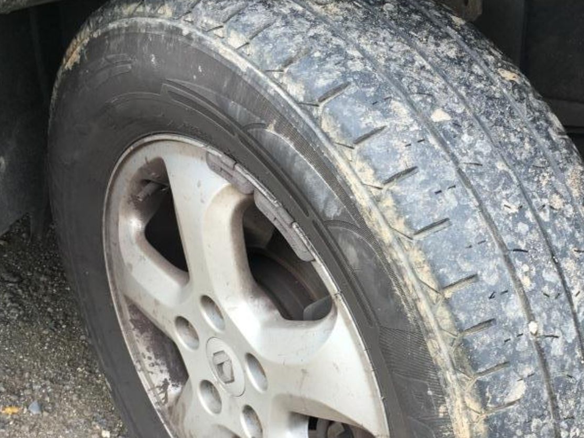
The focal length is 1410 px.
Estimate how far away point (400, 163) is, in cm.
111.4
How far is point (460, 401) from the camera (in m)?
1.129
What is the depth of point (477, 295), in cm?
111.0
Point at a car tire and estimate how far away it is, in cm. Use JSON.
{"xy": [396, 264], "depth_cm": 111.7}
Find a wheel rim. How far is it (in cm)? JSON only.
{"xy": [248, 354], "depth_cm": 133.7}
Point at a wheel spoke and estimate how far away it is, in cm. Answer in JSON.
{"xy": [209, 224], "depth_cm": 130.6}
